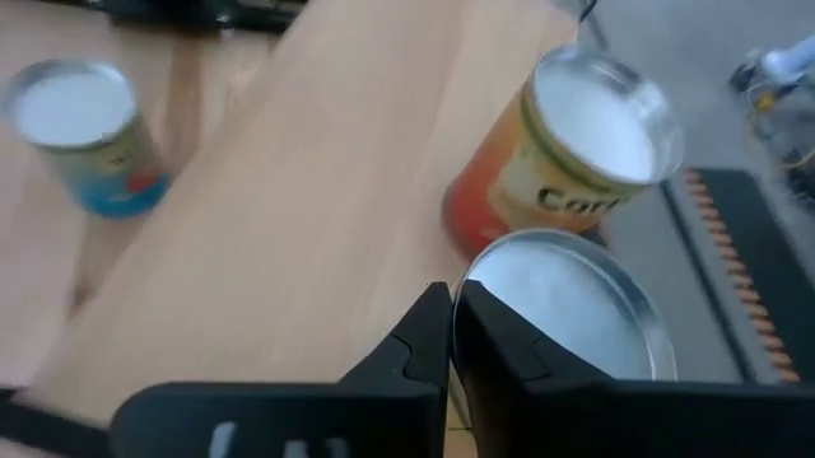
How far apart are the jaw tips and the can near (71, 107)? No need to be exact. 11 in.
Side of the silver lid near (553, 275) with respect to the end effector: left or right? Right.
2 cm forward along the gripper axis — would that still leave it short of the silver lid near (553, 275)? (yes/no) No.
